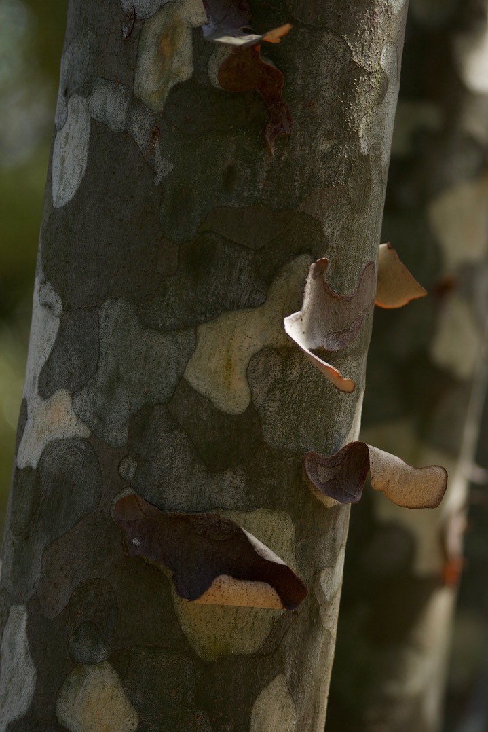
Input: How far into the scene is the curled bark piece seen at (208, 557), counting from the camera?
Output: 0.453 m
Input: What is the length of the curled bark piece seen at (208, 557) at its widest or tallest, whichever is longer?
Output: 0.080 m
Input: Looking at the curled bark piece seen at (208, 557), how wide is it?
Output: 0.034 m
